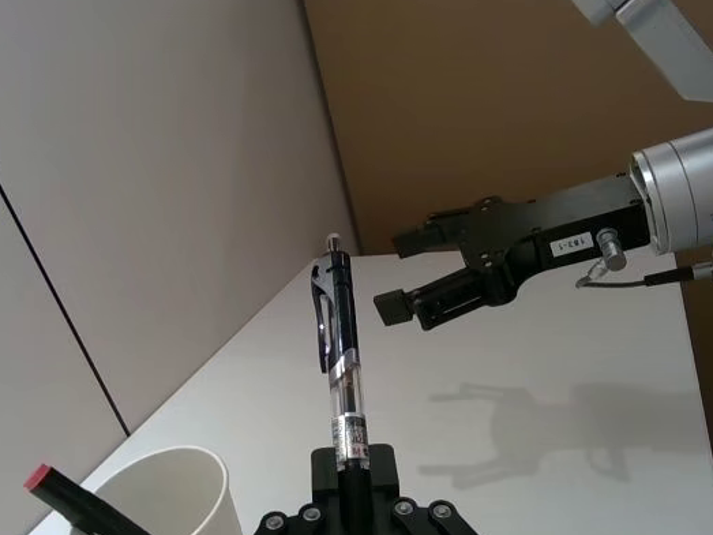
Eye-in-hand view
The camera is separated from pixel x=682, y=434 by 40.5 centimeters.
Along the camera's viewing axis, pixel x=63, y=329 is 47.8 centimeters out.
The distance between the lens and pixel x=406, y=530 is 14.0 centimeters.
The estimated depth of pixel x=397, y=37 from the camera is 78.0 centimeters.
